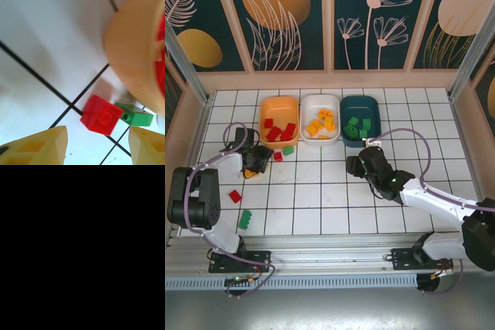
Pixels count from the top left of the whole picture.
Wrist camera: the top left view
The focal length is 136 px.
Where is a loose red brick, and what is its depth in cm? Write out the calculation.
Pixel: (101, 115)
Endpoints: (84, 107), (115, 125)
Apparent size = sqrt((115 - 84)**2 + (125 - 107)**2) = 36 px
Actual size ~ 3.8 cm
Depth = focal length * actual size / apparent size = 136 * 3.8 / 36 = 14.4 cm
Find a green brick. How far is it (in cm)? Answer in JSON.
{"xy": [136, 116], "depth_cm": 15.2}
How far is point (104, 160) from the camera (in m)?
0.188
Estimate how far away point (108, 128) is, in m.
0.142
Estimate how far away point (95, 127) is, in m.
0.132
